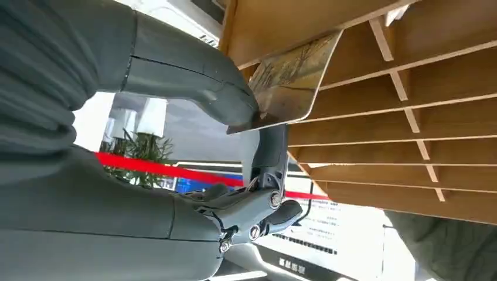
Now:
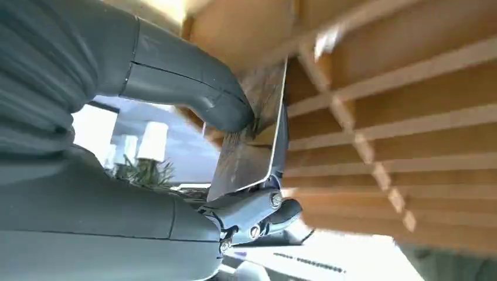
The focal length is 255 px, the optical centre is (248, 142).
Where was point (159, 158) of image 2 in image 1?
[158, 133]
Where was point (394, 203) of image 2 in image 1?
[430, 174]
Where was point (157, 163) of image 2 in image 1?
[156, 138]
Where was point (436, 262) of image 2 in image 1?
[436, 242]
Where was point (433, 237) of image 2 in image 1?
[466, 210]
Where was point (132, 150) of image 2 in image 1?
[131, 124]
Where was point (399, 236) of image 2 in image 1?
[427, 208]
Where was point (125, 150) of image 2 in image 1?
[124, 124]
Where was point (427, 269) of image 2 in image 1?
[426, 248]
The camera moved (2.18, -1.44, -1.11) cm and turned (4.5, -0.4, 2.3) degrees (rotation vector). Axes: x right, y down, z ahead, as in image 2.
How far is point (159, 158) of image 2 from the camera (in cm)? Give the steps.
Same point in image 1: (158, 133)
Lens distortion: small
Without the rotation = (158, 133) rotated by (-4.5, 0.4, -2.3) degrees = (160, 157)
Parallax in x = 160 - 159 = 1 px, too small to triangulate
Depth by eye ≈ 301.8 cm
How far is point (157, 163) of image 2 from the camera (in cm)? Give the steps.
Same point in image 1: (156, 138)
Lens distortion: small
Without the rotation = (156, 138) rotated by (-4.5, 0.4, -2.3) degrees = (158, 162)
Parallax in x = 158 - 157 = 1 px, too small to triangulate
Depth by eye ≈ 299.9 cm
